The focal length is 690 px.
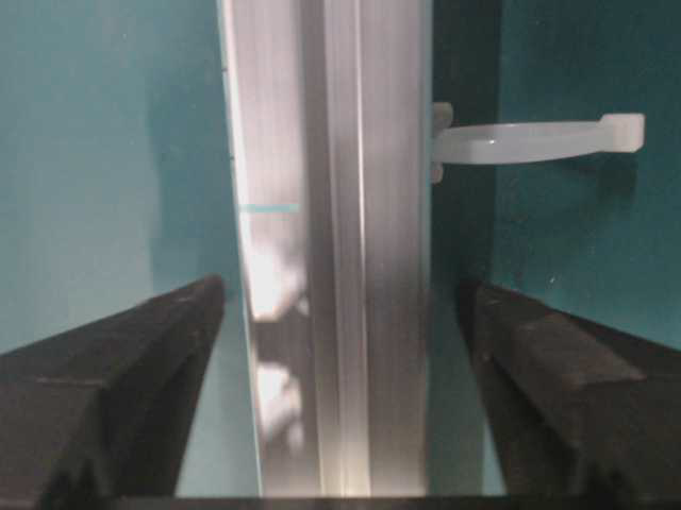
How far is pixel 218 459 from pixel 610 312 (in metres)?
0.111

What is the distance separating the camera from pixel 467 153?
0.145 m

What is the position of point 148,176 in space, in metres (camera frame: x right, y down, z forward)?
(-0.044, -0.021, 0.162)

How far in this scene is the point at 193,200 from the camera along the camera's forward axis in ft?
0.539

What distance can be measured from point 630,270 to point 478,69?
0.208ft

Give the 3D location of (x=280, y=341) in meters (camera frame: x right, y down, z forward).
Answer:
(-0.010, 0.014, 0.129)

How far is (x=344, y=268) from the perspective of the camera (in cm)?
12.2

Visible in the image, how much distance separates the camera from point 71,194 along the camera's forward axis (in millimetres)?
164

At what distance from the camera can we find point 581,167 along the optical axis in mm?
161

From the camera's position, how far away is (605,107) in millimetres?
157

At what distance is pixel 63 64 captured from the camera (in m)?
0.154

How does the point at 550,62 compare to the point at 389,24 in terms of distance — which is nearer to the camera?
the point at 389,24

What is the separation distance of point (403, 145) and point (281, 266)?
0.096 feet

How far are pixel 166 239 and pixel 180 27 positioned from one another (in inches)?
1.94

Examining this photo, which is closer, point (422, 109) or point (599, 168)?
point (422, 109)

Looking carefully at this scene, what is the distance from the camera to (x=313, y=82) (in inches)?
4.40

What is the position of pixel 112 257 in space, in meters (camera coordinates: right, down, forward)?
(-0.055, -0.002, 0.169)

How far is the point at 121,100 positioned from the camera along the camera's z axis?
0.513ft

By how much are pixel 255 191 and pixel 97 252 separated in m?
0.070

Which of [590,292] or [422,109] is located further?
[590,292]
